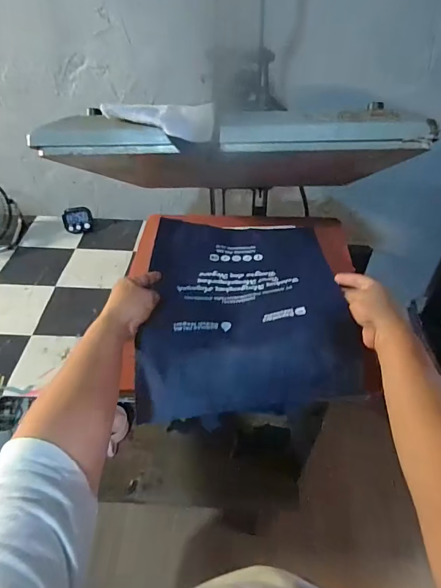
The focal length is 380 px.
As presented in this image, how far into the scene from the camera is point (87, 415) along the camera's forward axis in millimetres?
390

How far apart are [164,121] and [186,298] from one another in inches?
11.91

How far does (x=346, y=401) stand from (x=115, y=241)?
0.708 meters

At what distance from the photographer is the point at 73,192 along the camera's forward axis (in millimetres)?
1096

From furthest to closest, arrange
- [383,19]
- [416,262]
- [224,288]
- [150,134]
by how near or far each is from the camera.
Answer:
[416,262] → [383,19] → [224,288] → [150,134]

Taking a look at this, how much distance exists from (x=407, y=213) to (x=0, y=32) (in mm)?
1099

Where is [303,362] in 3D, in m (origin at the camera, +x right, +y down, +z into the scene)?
(0.118, 0.092, 0.526)

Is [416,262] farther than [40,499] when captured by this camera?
Yes

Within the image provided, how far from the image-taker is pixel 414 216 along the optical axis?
1081 millimetres

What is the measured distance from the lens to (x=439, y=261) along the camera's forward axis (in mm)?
1150

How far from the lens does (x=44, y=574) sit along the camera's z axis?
258 millimetres

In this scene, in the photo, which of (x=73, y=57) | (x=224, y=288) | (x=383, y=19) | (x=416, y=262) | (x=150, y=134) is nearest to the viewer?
(x=150, y=134)

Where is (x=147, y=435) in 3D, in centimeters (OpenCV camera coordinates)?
(-19.4, 39.0, 110.7)

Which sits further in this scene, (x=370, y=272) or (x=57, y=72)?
(x=370, y=272)

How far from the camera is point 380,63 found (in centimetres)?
78.4

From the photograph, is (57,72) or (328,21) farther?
(57,72)

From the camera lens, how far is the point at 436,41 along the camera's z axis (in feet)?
2.412

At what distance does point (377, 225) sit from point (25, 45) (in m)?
1.000

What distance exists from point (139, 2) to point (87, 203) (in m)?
0.534

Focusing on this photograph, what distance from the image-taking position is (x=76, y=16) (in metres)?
0.792

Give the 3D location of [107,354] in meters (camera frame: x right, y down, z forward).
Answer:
(-0.124, 0.066, 0.450)

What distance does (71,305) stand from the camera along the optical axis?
86.6cm

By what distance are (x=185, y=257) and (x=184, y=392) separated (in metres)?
0.246
